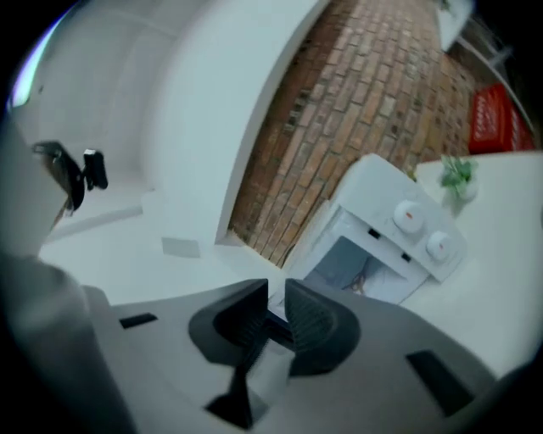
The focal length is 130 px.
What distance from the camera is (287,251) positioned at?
677 millimetres

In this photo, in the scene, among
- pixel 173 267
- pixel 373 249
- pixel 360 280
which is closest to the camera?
pixel 373 249

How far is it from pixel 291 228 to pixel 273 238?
0.411ft

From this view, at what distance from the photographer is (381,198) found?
5.24 inches

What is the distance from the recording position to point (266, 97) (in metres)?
0.425

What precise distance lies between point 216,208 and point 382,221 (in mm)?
649

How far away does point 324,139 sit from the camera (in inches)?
18.39

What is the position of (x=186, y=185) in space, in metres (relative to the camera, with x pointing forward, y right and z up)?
(0.675, -0.539, 0.191)

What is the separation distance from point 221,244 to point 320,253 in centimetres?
65.6

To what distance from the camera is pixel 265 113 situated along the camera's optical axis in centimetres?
48.6

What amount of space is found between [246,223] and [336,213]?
62.3 centimetres

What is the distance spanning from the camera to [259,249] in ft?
2.497

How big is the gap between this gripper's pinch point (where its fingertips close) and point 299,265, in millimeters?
157

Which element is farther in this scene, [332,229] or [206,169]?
[206,169]

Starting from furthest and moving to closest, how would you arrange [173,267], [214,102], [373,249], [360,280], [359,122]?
[173,267], [214,102], [359,122], [360,280], [373,249]

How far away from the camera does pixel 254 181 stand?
65.6 cm

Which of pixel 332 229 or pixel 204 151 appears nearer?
pixel 332 229

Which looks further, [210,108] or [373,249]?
[210,108]

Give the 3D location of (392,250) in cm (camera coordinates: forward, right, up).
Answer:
(16.4, 19.5, -5.7)

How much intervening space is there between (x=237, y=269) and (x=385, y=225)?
26.09 inches

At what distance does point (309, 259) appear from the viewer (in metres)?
0.233

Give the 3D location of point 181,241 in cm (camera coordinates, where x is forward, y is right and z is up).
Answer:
(63.2, -53.2, -14.1)

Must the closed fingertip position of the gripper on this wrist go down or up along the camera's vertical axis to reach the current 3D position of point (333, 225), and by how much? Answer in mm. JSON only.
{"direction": "up", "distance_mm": 38}

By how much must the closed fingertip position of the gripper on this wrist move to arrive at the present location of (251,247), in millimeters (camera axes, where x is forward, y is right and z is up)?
(680, -140, -146)

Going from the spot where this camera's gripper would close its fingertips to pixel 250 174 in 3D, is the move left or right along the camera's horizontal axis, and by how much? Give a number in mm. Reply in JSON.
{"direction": "left", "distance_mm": 122}

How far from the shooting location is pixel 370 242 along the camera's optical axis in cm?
17.9

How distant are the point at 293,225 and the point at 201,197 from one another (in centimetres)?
51.6
